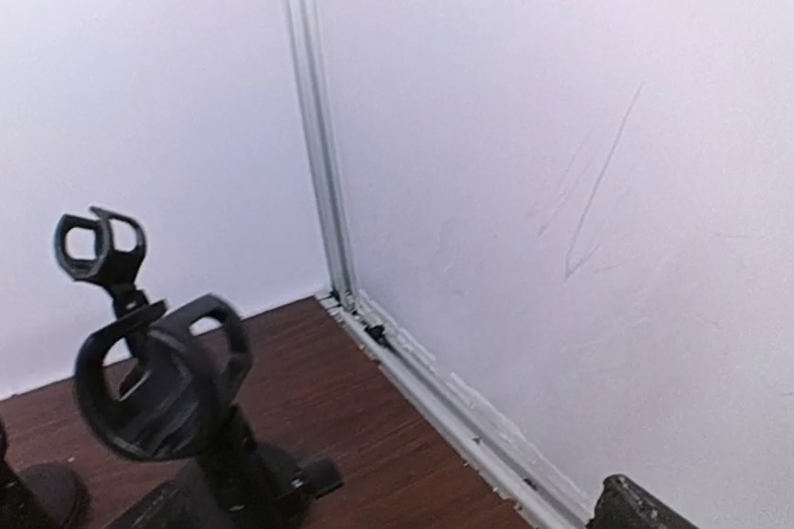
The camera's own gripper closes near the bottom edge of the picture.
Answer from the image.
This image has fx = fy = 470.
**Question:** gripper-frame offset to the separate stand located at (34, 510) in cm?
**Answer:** 29.8 centimetres to the left, then 21.7 centimetres down, then 10.8 centimetres forward

